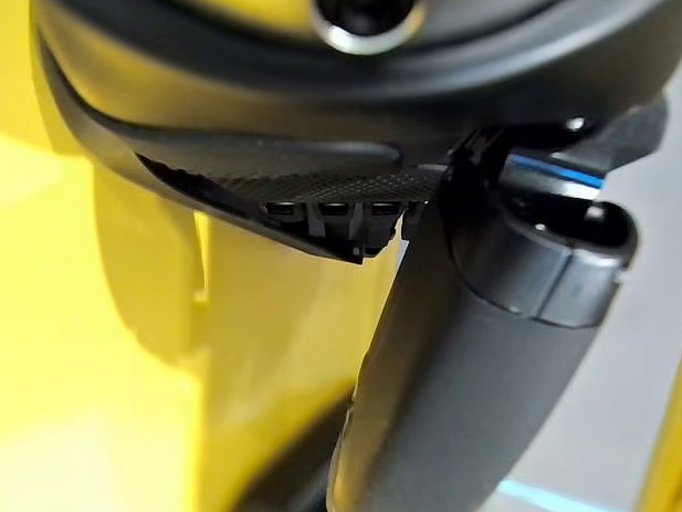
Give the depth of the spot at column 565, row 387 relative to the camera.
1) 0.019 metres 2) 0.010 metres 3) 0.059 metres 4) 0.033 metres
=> 3) 0.059 metres
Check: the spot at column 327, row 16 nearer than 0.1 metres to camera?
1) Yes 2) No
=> 1) Yes
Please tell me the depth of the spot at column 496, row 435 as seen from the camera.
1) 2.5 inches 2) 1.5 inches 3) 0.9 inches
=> 1) 2.5 inches
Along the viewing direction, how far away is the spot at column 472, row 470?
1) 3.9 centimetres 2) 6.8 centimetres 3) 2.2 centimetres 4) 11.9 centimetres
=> 2) 6.8 centimetres
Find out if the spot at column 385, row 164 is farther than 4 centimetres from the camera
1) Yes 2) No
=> 1) Yes
